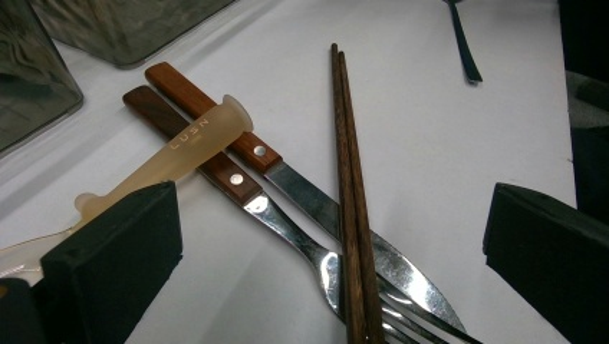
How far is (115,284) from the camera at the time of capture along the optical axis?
6.2 cm

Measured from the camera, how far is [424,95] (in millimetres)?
205

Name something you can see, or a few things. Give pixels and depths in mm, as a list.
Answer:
- brown chopsticks (352, 187): 148 mm
- fork (302, 242): 131 mm

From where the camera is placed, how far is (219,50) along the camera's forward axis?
218mm

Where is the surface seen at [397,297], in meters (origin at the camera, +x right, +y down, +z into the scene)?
(0.037, 0.050, 0.121)

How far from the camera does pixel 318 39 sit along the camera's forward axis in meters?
0.238

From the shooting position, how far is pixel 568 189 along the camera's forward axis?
0.539 feet

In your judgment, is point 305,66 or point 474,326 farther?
point 305,66

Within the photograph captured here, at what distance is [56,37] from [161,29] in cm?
7.1

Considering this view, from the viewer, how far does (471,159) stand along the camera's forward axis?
6.79 inches

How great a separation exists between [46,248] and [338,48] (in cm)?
20.9

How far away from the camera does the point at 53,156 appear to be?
5.99 inches

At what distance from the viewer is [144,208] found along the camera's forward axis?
0.069 metres

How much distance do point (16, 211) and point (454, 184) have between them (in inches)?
8.04

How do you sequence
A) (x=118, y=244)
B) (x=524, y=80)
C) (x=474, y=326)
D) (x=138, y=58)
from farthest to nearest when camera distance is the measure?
(x=524, y=80), (x=138, y=58), (x=474, y=326), (x=118, y=244)

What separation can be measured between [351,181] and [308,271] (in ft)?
0.158

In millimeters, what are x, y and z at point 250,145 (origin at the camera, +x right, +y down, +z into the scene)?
(-26, -13, 152)

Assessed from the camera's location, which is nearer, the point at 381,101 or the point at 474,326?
the point at 474,326
